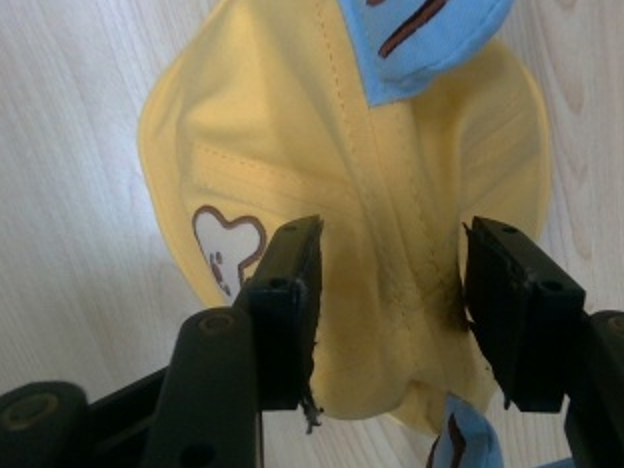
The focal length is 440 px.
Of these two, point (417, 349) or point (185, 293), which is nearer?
point (417, 349)

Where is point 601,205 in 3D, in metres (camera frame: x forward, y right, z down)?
(0.230, 0.163, -0.016)

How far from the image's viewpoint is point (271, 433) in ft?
0.843

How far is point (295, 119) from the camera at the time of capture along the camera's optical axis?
0.122 m

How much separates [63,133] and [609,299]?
0.306 m

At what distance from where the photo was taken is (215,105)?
0.137m

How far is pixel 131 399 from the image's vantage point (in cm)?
6.8

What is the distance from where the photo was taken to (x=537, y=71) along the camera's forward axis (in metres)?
0.208

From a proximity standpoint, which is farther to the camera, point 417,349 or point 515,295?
point 417,349

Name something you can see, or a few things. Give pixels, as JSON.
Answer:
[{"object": "cap", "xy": [379, 243]}]

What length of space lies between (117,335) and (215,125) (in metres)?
0.148

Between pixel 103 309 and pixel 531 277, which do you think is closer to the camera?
pixel 531 277

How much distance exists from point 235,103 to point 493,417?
245 millimetres

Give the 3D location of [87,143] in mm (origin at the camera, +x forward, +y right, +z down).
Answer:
(207, -102, -42)

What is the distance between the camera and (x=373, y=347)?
0.098 m

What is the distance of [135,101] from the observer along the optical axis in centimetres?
20.3

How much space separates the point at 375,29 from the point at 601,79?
0.613 feet

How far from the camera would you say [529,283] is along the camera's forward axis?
2.78 inches
